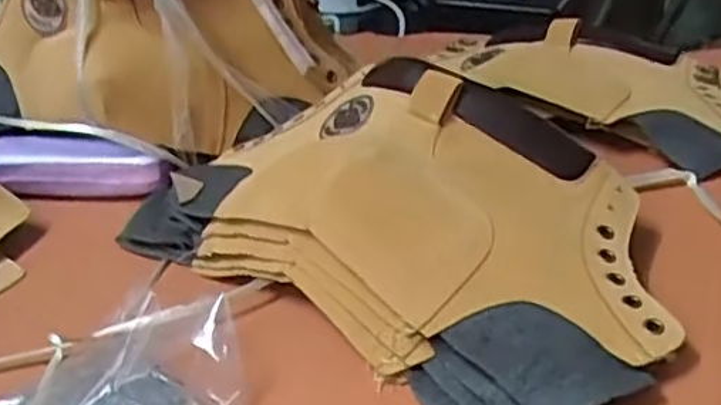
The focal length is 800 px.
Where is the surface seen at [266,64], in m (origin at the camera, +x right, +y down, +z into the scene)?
(-0.063, -0.092, 0.538)

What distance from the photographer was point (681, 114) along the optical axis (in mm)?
510

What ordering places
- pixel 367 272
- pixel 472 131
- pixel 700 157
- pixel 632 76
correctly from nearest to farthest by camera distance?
1. pixel 367 272
2. pixel 472 131
3. pixel 700 157
4. pixel 632 76

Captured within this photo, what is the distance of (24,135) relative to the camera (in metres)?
0.555

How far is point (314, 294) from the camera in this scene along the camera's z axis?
400 mm

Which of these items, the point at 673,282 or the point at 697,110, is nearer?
the point at 673,282

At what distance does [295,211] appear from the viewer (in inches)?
16.09

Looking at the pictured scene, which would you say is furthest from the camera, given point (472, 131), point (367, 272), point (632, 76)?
point (632, 76)

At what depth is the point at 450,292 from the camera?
37.8 centimetres

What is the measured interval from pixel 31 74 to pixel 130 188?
10.7cm

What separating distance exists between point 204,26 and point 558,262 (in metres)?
0.283

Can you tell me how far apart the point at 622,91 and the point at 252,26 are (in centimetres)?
25.4

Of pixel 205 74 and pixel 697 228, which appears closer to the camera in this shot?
pixel 697 228

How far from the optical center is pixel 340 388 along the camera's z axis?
1.237 ft

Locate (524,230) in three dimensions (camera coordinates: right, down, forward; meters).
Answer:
(0.082, 0.014, 0.402)

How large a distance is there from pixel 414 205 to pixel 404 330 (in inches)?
2.42

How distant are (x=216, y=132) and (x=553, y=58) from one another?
0.819 feet

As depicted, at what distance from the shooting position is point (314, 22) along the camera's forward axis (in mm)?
578

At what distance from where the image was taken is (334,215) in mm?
393

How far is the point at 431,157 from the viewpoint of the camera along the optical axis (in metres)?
0.414

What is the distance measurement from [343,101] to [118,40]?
6.07 inches

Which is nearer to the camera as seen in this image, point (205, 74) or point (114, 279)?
point (205, 74)

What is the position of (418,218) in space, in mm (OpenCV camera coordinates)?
(29, 8, 392)
